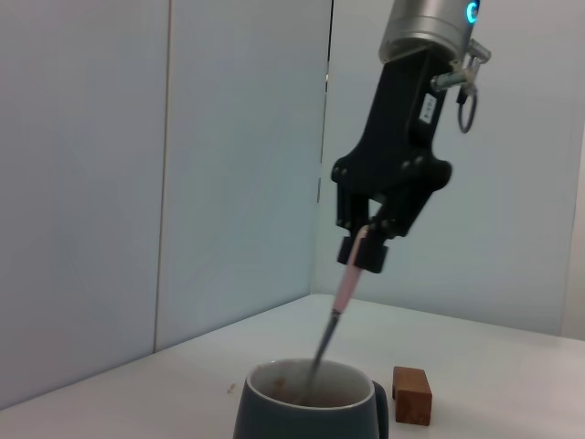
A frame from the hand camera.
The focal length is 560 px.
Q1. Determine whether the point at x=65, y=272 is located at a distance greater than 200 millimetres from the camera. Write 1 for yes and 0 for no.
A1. 1

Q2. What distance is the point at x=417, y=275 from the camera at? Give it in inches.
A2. The depth is 36.0 inches.

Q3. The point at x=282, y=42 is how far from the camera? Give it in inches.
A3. Approximately 31.8 inches.

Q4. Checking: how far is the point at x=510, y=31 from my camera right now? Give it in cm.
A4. Maybe 83.2 centimetres.

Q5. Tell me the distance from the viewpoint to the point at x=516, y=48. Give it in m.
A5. About 0.831 metres from the camera.

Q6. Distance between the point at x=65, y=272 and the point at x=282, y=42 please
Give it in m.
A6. Approximately 0.468 metres.

